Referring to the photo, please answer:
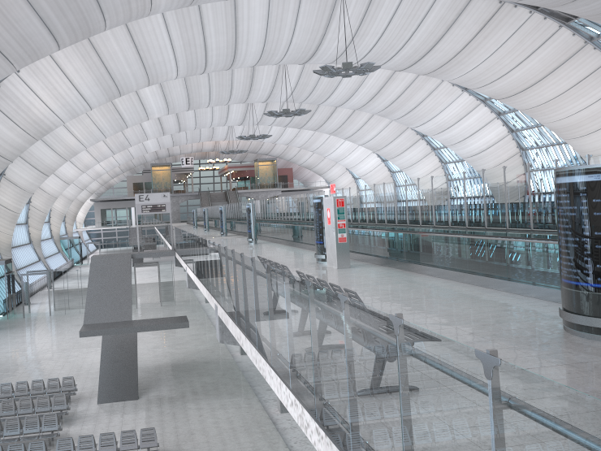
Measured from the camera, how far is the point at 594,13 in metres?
36.9

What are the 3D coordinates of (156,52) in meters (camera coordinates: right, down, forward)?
(-8.87, -10.65, 43.96)

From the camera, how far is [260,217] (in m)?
47.3

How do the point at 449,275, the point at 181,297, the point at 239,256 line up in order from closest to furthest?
the point at 239,256 → the point at 449,275 → the point at 181,297

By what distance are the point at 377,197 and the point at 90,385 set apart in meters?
14.0

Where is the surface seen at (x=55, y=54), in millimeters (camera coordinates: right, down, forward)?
(-13921, -9694, 40531)

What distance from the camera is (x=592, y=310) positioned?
25.5ft

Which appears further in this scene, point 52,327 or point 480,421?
point 52,327

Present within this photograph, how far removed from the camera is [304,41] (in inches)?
1852

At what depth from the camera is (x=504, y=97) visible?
178 ft

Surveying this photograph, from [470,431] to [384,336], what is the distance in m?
1.00

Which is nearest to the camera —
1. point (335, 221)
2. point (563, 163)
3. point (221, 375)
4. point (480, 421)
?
point (480, 421)

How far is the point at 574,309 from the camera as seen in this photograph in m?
8.06

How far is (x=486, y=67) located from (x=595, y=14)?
13688mm

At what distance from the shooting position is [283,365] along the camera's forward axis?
21.9ft

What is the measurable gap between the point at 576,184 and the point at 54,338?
37301 mm

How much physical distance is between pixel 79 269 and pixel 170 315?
10.3 m

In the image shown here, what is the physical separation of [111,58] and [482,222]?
32246mm

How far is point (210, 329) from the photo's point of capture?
40.4m

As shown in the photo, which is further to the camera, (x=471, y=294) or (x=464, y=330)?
(x=471, y=294)

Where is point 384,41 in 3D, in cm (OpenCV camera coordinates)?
(561, -1231, 4784)

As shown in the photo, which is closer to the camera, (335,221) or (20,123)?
(335,221)

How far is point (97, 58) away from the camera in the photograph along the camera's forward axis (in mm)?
42228
